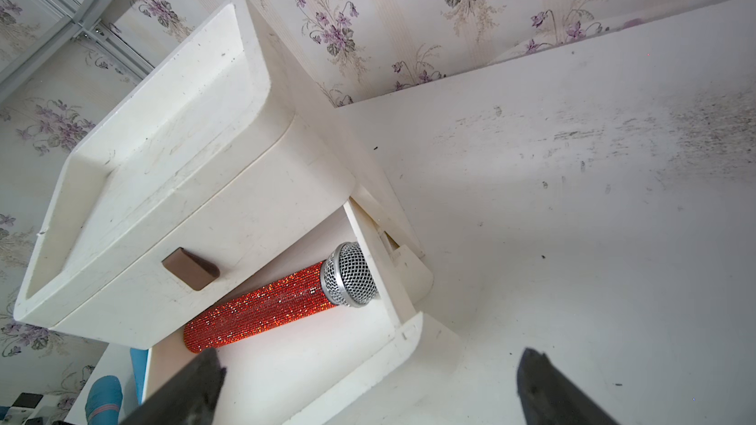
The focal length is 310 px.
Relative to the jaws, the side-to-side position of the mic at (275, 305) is 8.2 centimeters left.
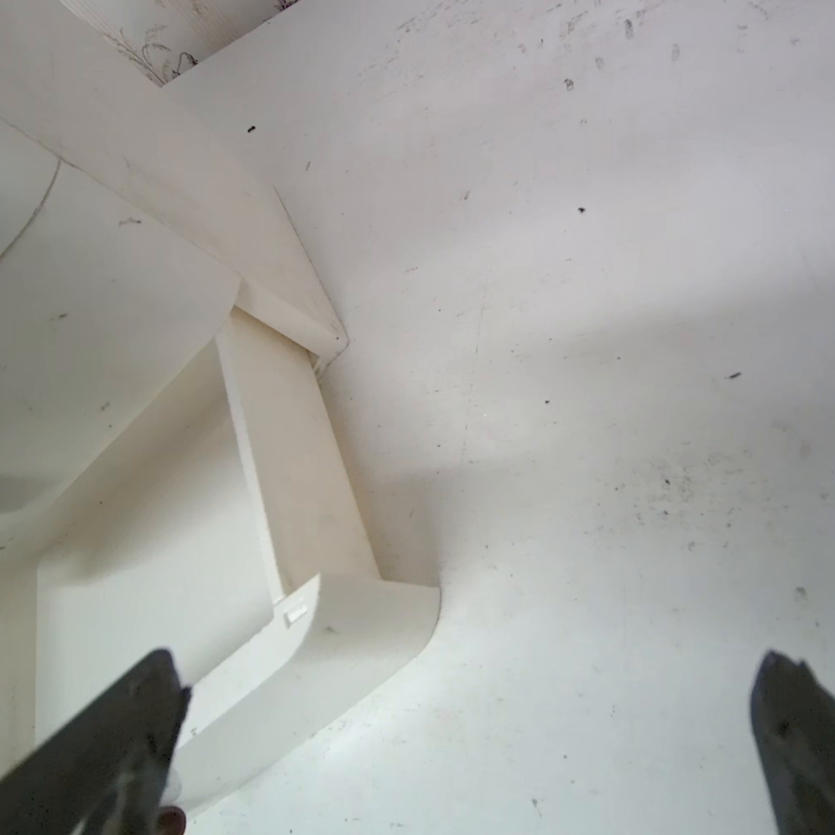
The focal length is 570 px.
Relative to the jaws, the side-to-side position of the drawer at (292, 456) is 6.9 centimeters left.
